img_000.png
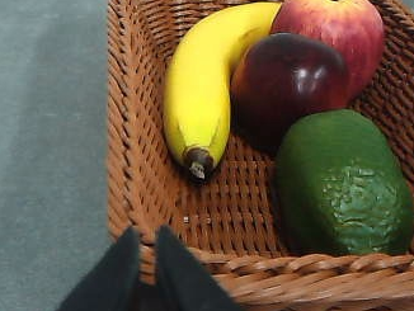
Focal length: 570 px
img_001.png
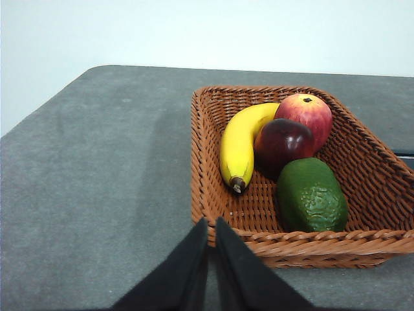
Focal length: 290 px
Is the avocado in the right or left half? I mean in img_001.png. Right
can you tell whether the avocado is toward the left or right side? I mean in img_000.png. Right
